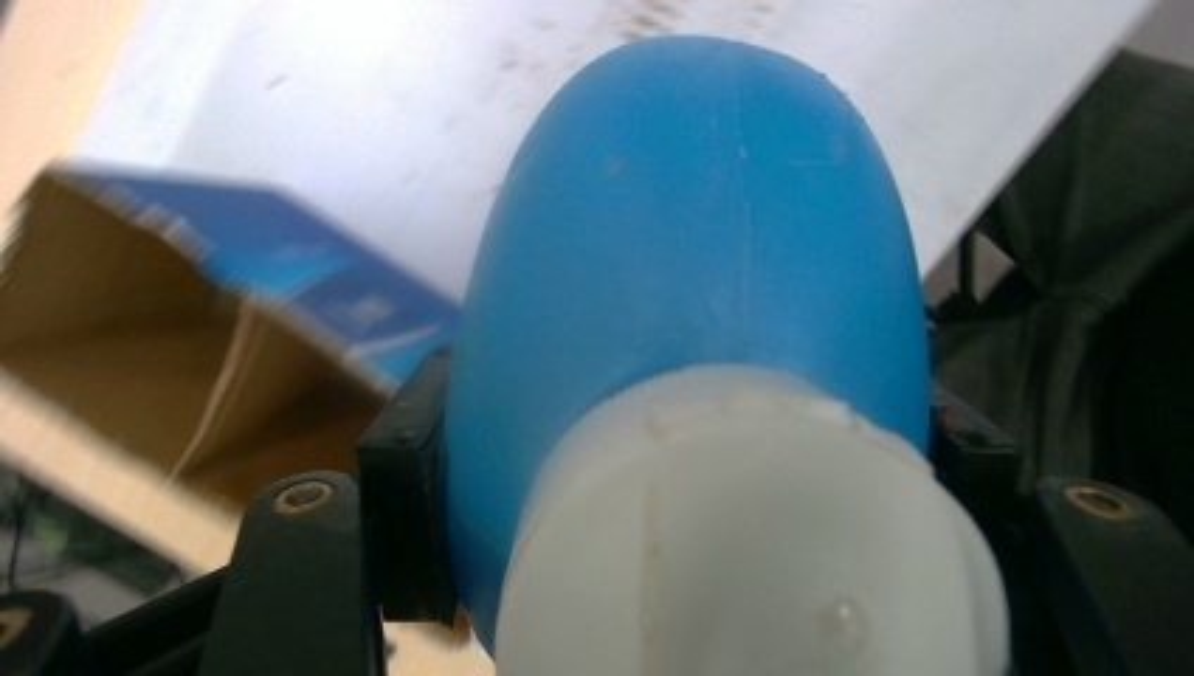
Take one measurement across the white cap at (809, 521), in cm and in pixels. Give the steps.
True size ≈ 4.5 cm
Opposite edges: (525, 521), (967, 521)
Apparent size = 967 - 525 = 442 px
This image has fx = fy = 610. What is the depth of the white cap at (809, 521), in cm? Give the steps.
Distance from the camera = focal length · true size / apparent size = 610 · 4.5 / 442 = 6.2 cm
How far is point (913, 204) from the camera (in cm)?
38.6
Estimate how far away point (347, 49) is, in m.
0.383
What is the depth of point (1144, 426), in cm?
41.1
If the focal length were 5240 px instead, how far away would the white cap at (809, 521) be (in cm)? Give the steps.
Distance from the camera = focal length · true size / apparent size = 5240 · 4.5 / 442 = 53.3 cm
